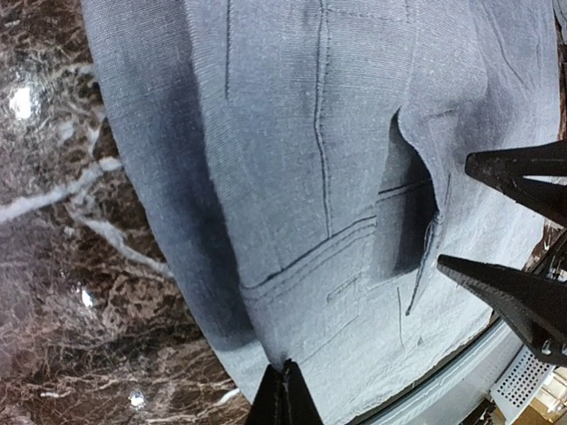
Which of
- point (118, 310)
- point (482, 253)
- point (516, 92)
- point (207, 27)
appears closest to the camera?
point (207, 27)

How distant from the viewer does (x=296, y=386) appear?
7.4 centimetres

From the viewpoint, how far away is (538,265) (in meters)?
0.307

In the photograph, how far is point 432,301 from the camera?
0.161m

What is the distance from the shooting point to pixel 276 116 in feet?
0.264

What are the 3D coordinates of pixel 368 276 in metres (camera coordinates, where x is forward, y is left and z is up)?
(0.124, -0.039, -0.027)

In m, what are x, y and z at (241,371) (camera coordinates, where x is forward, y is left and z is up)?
(0.115, 0.014, -0.066)

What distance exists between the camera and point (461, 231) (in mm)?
149

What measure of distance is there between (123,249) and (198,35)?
62mm

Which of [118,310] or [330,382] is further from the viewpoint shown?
[330,382]

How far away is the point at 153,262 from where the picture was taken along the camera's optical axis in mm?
87

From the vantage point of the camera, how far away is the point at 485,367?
35.6 centimetres

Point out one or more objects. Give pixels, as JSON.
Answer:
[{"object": "grey cloth", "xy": [276, 323]}]

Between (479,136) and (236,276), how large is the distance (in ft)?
0.436

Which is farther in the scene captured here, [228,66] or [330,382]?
[330,382]

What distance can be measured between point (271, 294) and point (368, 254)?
0.148ft

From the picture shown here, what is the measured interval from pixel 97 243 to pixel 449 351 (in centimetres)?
26.5

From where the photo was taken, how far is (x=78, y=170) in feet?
0.225
